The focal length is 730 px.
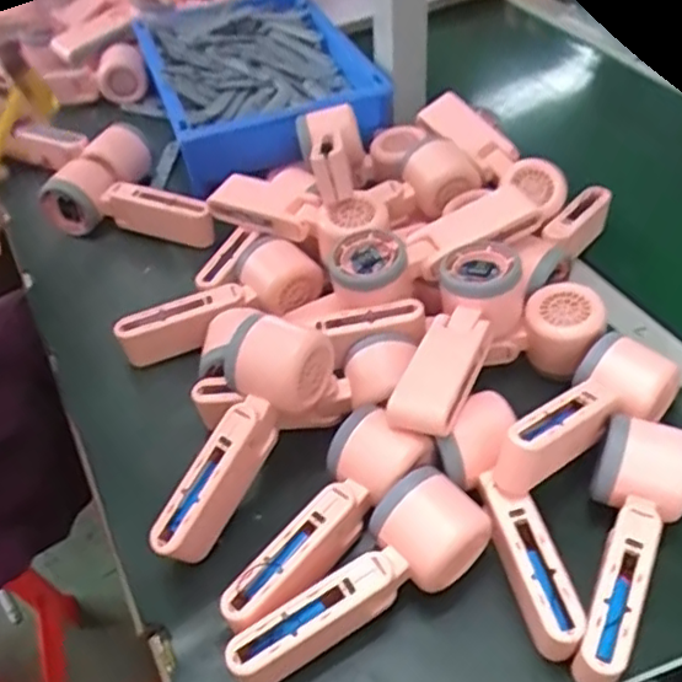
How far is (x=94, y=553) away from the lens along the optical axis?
1212mm

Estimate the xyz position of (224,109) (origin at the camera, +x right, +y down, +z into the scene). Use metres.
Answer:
(-0.114, -0.225, 0.716)

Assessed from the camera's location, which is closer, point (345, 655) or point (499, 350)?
point (345, 655)

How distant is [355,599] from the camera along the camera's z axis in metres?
0.409

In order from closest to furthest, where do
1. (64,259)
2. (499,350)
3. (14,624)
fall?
1. (499,350)
2. (64,259)
3. (14,624)

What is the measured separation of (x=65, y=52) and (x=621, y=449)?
2.415ft

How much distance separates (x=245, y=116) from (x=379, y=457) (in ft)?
1.325

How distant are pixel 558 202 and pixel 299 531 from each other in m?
0.366

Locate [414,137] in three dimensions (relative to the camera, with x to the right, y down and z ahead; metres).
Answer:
(0.070, -0.194, 0.696)

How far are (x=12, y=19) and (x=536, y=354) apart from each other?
676 millimetres

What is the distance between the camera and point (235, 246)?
2.019 ft

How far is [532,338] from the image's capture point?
0.536 metres

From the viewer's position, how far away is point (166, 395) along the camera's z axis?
71.7 cm

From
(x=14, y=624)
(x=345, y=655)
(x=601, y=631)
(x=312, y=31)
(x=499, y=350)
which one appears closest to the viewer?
(x=601, y=631)

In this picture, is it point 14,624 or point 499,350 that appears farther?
point 14,624

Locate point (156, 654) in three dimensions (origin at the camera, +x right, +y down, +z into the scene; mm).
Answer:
(-112, 190, 441)

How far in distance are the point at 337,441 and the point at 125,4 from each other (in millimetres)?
670

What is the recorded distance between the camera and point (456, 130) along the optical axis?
2.165ft

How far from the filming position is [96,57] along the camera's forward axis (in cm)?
81.3

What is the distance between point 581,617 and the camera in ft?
1.298

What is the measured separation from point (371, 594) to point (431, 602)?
0.056 metres

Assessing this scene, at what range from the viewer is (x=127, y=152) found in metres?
0.738

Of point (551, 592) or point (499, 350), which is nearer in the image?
point (551, 592)
